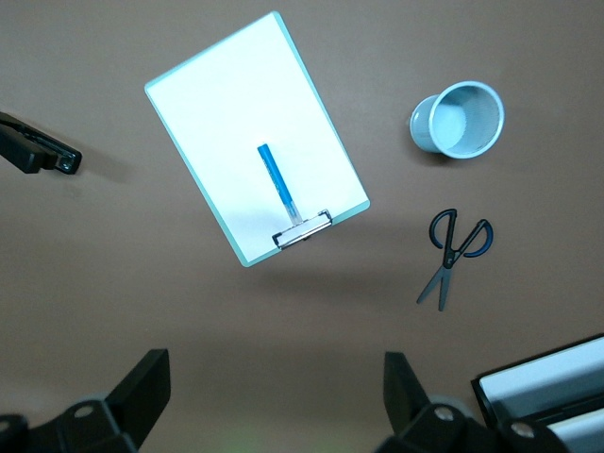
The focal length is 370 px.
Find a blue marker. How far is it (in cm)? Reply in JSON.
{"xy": [265, 153], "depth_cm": 52.9}
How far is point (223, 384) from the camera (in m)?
0.622
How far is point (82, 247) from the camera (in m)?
0.581
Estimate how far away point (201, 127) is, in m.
0.538
